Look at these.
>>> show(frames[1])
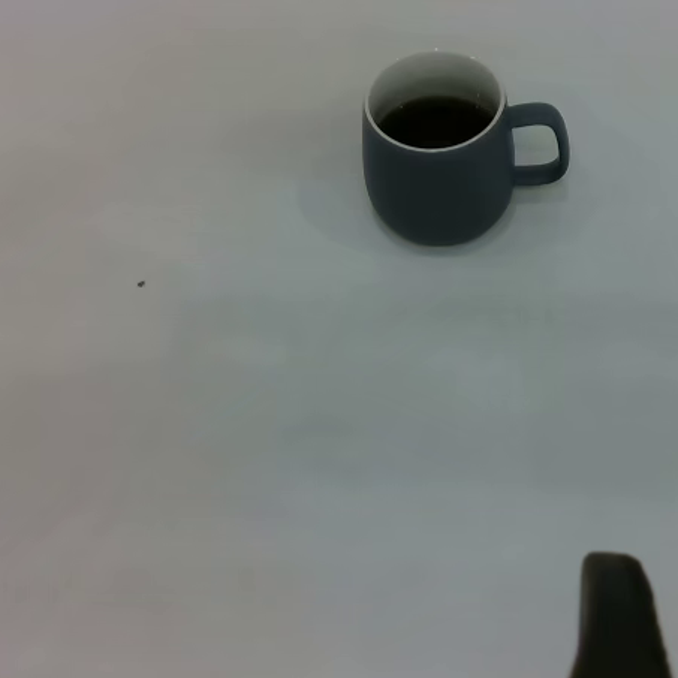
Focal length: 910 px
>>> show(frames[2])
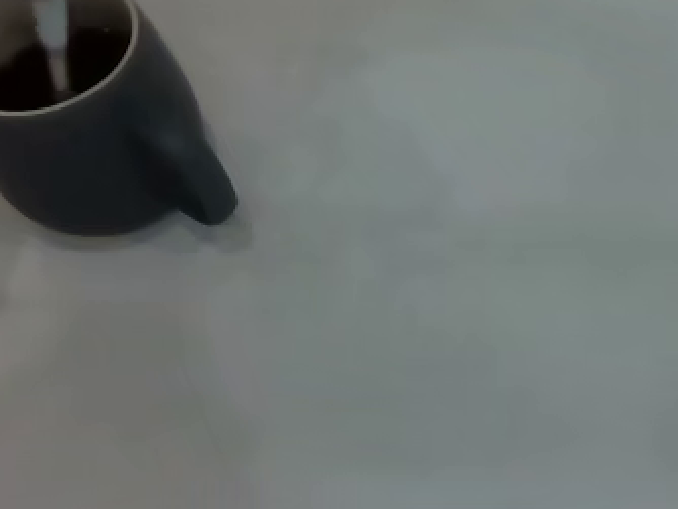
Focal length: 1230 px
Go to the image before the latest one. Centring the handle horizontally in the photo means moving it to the left.
